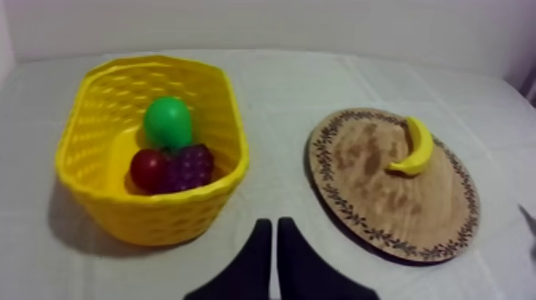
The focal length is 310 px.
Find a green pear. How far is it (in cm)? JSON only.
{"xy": [167, 121], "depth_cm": 36.3}
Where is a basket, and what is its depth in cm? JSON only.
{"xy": [151, 224], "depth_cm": 25.8}
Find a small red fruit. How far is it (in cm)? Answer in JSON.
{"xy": [149, 168], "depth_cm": 32.3}
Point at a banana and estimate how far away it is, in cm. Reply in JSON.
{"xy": [417, 147], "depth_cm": 45.1}
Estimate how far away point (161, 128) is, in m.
0.36
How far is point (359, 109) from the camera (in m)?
0.51
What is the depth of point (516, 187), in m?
0.44
